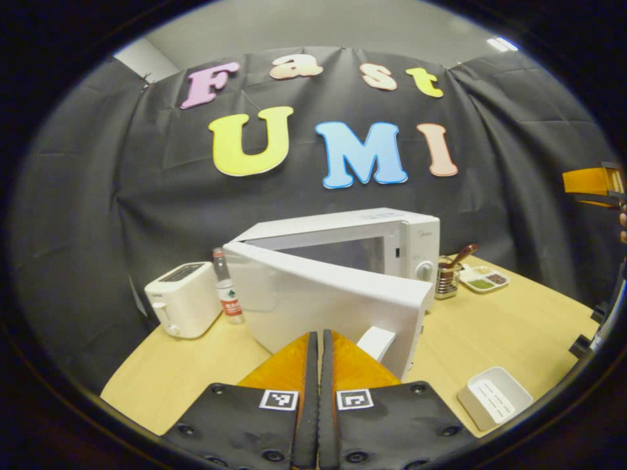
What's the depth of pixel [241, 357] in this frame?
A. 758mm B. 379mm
B. 379mm

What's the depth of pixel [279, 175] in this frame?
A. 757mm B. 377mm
A. 757mm

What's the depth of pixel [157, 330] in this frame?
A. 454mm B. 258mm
A. 454mm

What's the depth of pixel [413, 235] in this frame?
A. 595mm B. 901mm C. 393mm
C. 393mm

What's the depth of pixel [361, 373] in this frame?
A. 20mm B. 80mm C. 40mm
B. 80mm

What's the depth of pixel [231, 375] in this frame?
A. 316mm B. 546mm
A. 316mm

